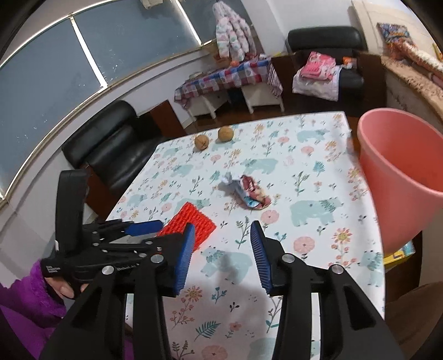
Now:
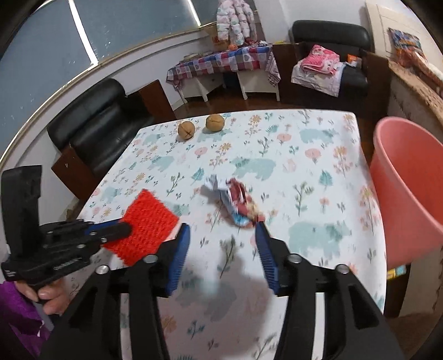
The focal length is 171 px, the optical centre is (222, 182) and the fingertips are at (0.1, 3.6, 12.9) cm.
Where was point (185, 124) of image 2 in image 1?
[200, 137]
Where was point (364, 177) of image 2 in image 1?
[351, 161]
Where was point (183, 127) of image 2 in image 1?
[199, 139]
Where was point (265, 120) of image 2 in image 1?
[267, 127]
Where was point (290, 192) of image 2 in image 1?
[289, 180]
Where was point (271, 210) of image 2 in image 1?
[275, 195]
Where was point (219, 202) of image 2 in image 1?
[234, 194]
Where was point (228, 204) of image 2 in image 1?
[241, 192]
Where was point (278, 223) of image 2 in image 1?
[282, 203]
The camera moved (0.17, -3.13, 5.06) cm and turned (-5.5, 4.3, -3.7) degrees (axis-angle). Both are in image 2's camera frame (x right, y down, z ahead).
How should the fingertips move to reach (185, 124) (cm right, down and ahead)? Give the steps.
In image 1: (200, 137)
Lens distortion: small
With the camera's turn undone = (200, 137) rotated by (5.5, -4.3, 3.7) degrees = (190, 116)
Parallax in y = 116 − 124 = -8 px, too small to triangulate
Estimated depth ≈ 31.0 cm
Right of the camera ≈ -7.2 cm
Down from the camera ≈ -11.1 cm
Offset = (right, down, depth) − fingertips = (-7.2, -11.1, 31.0) − (0.1, 3.6, 12.9) = (-7.3, -14.7, 18.1) cm
Would closing now pinch that exact spot? no
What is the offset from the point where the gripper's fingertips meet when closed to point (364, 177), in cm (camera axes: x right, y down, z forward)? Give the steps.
In image 1: (351, 161)
Lens distortion: too large to triangulate
Estimated depth ≈ 15.4 cm
Right of the camera ≈ 17.2 cm
Down from the camera ≈ -0.7 cm
Offset = (right, down, depth) − fingertips = (17.2, -0.7, 15.4) − (0.1, 3.6, 12.9) = (17.1, -4.3, 2.5) cm
Would closing now pinch that exact spot? no
